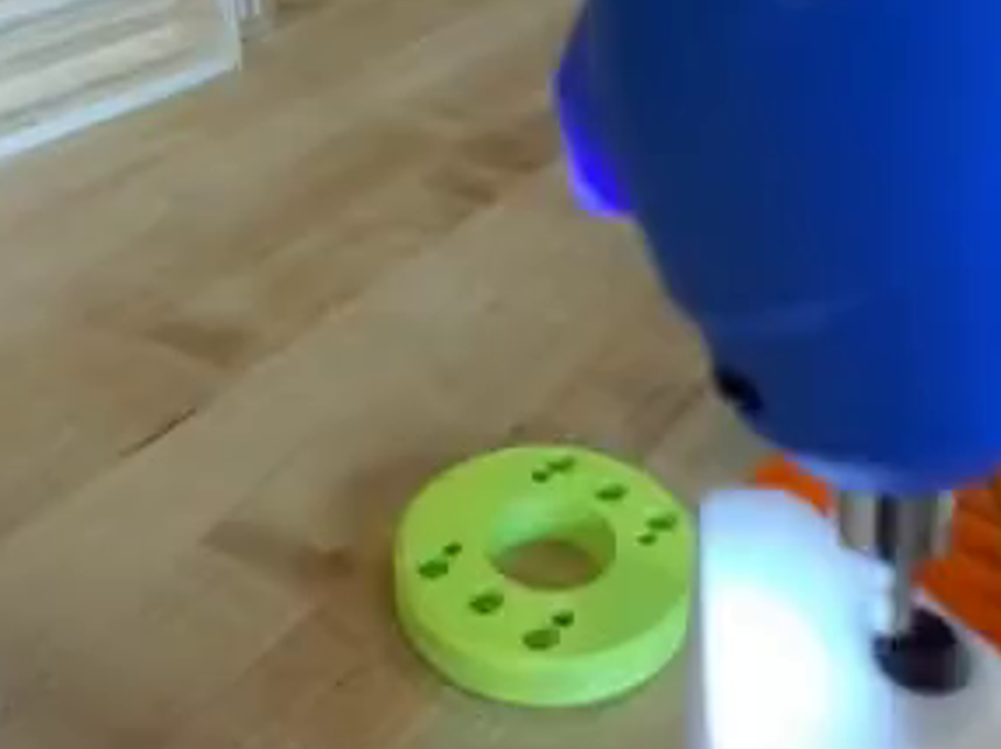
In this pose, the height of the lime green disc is 0.022 meters.
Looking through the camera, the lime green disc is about 0.353 meters away.
